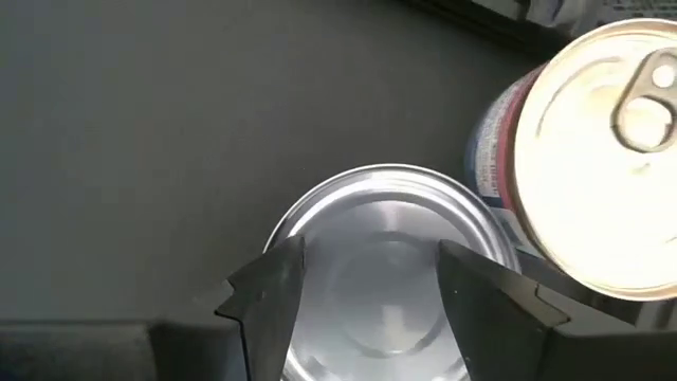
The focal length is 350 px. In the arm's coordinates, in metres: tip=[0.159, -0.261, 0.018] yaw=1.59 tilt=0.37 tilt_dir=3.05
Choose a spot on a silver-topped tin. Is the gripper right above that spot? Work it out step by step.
Silver-topped tin: pixel (386, 265)
Where the gripper would land: (374, 250)
Error right in the picture ≈ 0.004 m
Error up in the picture ≈ -0.004 m
Picture right, in the arm's axes = (cos(yaw), sin(yaw)) = (cos(1.59), sin(1.59)) = (-0.019, 1.000)
Picture up, in the arm's axes = (-sin(yaw), cos(yaw)) = (-1.000, -0.019)
Move = error right · picture right + error up · picture up = 0.004 · (-0.019, 1.000) + (-0.004) · (-1.000, -0.019) = (0.004, 0.004) m
New position = tip + move = (0.159, -0.261) + (0.004, 0.004) = (0.163, -0.257) m
Distance to move = √(0.004² + 0.004²) = 0.006 m
Lined up (within 0.02 m)? 0.006 < 0.02, so yes
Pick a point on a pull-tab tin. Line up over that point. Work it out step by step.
Pull-tab tin: pixel (603, 159)
Where the gripper would land: (374, 250)
Error right in the picture ≈ 0.060 m
Error up in the picture ≈ 0.028 m
Picture right, in the arm's axes = (cos(yaw), sin(yaw)) = (cos(1.59), sin(1.59)) = (-0.019, 1.000)
Picture up, in the arm's axes = (-sin(yaw), cos(yaw)) = (-1.000, -0.019)
Move = error right · picture right + error up · picture up = 0.060 · (-0.019, 1.000) + 0.028 · (-1.000, -0.019) = (-0.029, 0.059) m
New position = tip + move = (0.159, -0.261) + (-0.029, 0.059) = (0.130, -0.202) m
Distance to move = √((-0.029)² + 0.059²) = 0.066 m
Lined up to begin with (within 0.02 m)? 0.066 ≥ 0.02, so no
